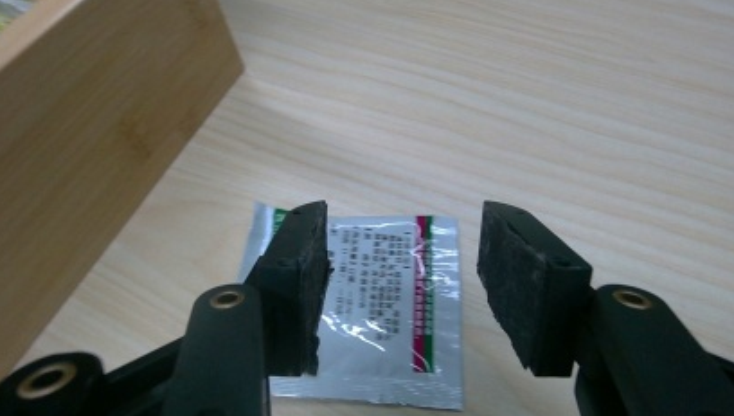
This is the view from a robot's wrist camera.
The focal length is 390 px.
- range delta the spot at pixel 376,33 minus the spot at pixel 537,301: 144 millimetres
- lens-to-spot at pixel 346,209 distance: 166 millimetres
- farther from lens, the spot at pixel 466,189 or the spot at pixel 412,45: the spot at pixel 412,45
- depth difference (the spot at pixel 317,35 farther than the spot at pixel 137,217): 51 millimetres
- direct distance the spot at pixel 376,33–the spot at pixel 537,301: 187 millimetres
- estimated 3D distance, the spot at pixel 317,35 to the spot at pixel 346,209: 113 millimetres
